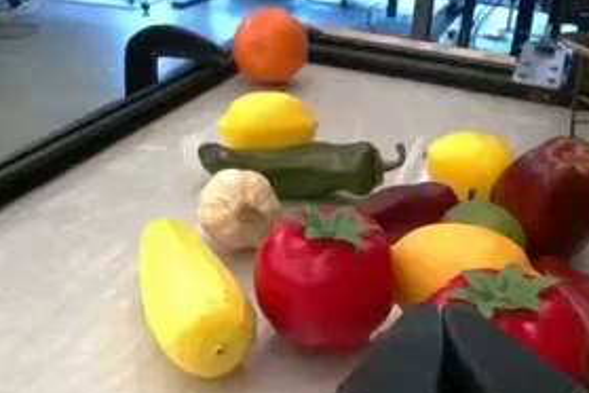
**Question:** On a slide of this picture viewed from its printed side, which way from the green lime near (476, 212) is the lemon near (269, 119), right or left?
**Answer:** Left

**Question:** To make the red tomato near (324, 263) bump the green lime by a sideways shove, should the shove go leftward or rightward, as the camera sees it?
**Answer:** Rightward

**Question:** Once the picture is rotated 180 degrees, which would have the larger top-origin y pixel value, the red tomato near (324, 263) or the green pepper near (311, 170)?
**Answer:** The green pepper

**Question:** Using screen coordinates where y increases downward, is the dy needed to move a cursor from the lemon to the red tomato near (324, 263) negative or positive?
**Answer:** Positive

